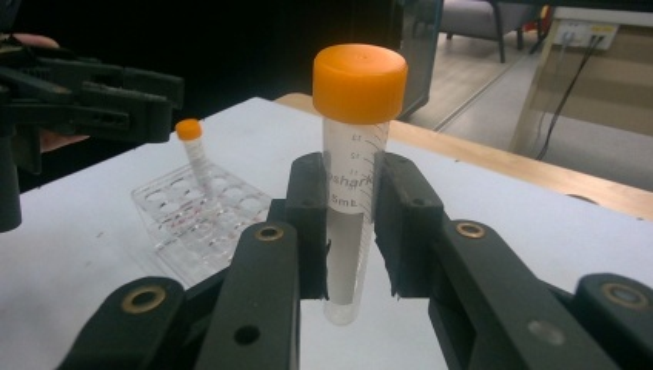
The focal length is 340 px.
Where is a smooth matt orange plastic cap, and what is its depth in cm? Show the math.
Pixel: (359, 70)
Opposite edges: (314, 78), (404, 89)
Size in pixels = sqrt((404 - 314)**2 + (89 - 78)**2) = 91 px
True size ~ 1.8 cm
Depth = focal length * true size / size in pixels = 340 * 1.8 / 91 = 6.7 cm
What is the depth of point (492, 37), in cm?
314.7
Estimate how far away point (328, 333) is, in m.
0.263
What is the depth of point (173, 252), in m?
0.334
